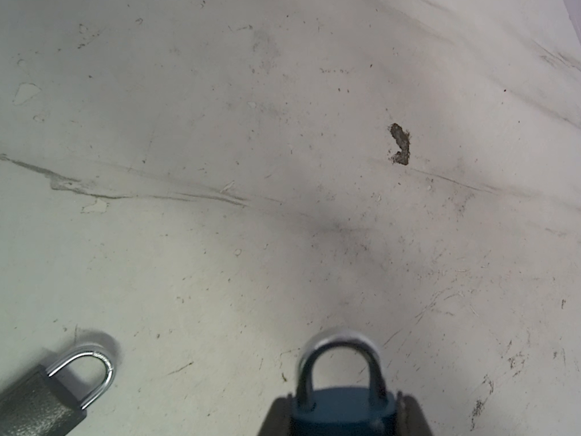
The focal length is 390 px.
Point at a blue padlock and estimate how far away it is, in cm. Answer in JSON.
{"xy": [342, 418], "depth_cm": 8.3}
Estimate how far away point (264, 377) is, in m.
0.247
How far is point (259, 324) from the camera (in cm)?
24.4
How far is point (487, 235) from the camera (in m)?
0.369
